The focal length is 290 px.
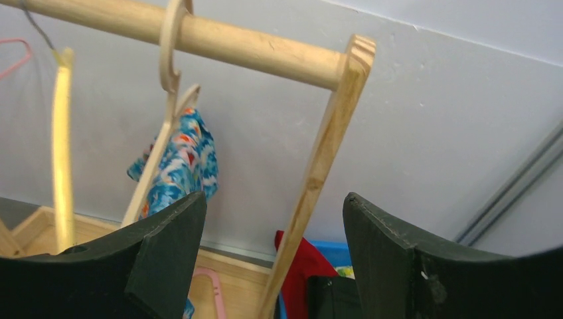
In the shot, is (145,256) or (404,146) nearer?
(145,256)

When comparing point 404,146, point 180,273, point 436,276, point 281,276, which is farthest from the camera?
point 404,146

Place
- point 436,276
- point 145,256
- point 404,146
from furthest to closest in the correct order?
point 404,146 → point 145,256 → point 436,276

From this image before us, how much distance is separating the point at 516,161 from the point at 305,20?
46.3 centimetres

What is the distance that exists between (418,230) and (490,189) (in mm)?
609

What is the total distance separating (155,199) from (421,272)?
30.9 cm

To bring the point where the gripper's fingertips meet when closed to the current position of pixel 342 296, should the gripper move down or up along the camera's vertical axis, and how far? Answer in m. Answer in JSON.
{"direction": "down", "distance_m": 0.214}

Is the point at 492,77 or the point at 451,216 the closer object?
the point at 492,77

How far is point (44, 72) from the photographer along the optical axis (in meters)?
0.51

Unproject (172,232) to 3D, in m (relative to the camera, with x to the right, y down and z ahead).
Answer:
(-0.038, 0.025, 0.103)

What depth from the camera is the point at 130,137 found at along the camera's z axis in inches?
22.77

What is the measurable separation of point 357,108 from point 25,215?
79.9 centimetres

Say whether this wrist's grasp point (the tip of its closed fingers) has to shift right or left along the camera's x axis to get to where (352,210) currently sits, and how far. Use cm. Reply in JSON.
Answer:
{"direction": "right", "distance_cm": 3.7}

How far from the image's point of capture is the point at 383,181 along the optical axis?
22.90 inches

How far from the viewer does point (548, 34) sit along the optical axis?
0.41 m

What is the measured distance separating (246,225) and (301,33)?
1.471 feet

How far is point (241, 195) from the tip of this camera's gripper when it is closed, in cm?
50.0

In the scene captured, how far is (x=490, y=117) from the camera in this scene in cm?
48.1

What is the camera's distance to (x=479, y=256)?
66mm

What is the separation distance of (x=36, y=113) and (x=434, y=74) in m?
0.74

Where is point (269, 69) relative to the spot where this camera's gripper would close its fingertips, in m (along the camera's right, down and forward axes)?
(-0.004, -0.089, 0.067)

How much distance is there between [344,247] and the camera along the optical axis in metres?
0.65

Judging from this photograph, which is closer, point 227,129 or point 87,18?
point 87,18

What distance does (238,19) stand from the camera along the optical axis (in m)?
0.43

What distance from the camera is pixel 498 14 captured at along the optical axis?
1.298 ft

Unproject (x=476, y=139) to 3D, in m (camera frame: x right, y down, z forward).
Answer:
(0.354, -0.043, 0.507)

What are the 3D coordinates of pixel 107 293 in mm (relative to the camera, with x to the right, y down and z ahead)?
(-39, 30, 65)
